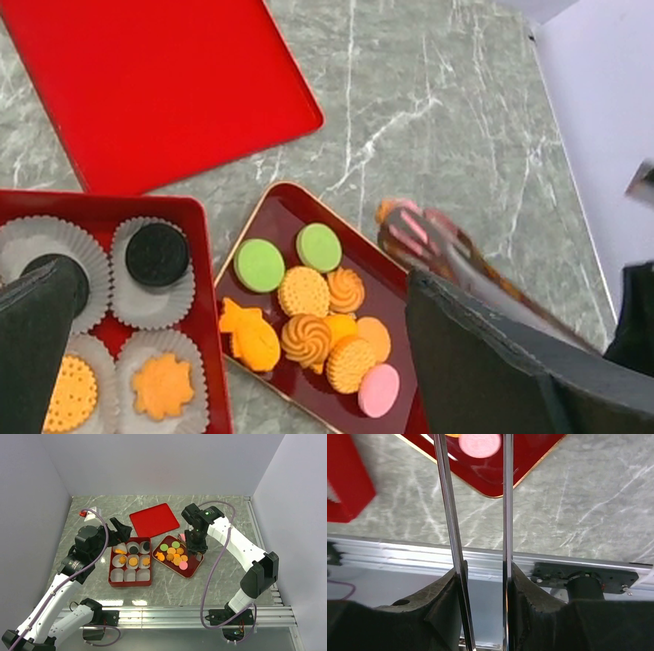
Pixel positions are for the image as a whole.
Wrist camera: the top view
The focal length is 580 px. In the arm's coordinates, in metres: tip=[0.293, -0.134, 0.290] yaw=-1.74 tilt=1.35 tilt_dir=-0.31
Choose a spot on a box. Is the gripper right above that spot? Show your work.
Box: pixel (12, 198)
Going straight down, the gripper lands at: (28, 391)
Gap right in the image ≈ -0.036 m
Gap up in the image ≈ 0.106 m
Image right, in the arm's axes = (cos(yaw), sin(yaw)) = (cos(-1.74), sin(-1.74)) = (-0.168, -0.986)
Image up, in the arm's axes = (-sin(yaw), cos(yaw)) = (0.986, -0.168)
Move = gap right × image right + gap up × image up = -0.036 × (-0.168, -0.986) + 0.106 × (0.986, -0.168) = (0.111, 0.018) m
New position = tip + move = (0.293, -0.134) + (0.111, 0.018) = (0.404, -0.116) m
Distance to move = √(0.111² + 0.018²) = 0.112 m
Lined up (within 0.02 m)? 0.112 ≥ 0.02, so no
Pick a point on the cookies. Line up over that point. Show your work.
Cookies: pixel (304, 296)
Going straight down, the gripper lands at: (28, 391)
Gap right in the image ≈ 0.199 m
Gap up in the image ≈ 0.090 m
Image right, in the arm's axes = (cos(yaw), sin(yaw)) = (cos(-1.74), sin(-1.74)) = (-0.168, -0.986)
Image up, in the arm's axes = (-sin(yaw), cos(yaw)) = (0.986, -0.168)
Move = gap right × image right + gap up × image up = 0.199 × (-0.168, -0.986) + 0.090 × (0.986, -0.168) = (0.055, -0.211) m
New position = tip + move = (0.293, -0.134) + (0.055, -0.211) = (0.348, -0.345) m
Distance to move = √(0.055² + (-0.211)²) = 0.218 m
Lined up before the move (within 0.02 m)? 0.218 ≥ 0.02, so no
